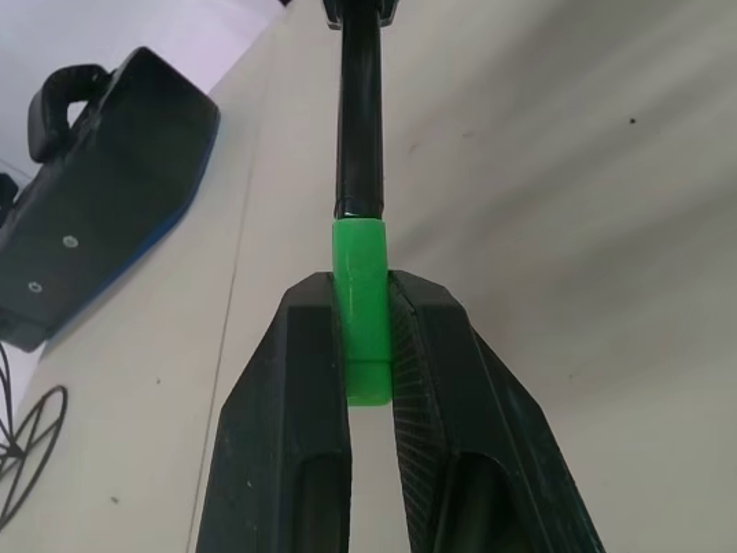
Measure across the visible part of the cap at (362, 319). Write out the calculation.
Actual size ≈ 3.2 cm
Opposite edges: (357, 219), (368, 405)
Apparent size = sqrt((368 - 357)^2 + (405 - 219)^2) = 186 px
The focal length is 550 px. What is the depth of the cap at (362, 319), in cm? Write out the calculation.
Distance from the camera = focal length * actual size / apparent size = 550 * 3.2 / 186 = 9.5 cm
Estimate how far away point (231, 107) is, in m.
0.598
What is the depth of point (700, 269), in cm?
13.2
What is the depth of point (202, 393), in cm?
30.0
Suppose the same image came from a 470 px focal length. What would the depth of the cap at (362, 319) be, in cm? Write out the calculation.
Distance from the camera = focal length * actual size / apparent size = 470 * 3.2 / 186 = 8.1 cm
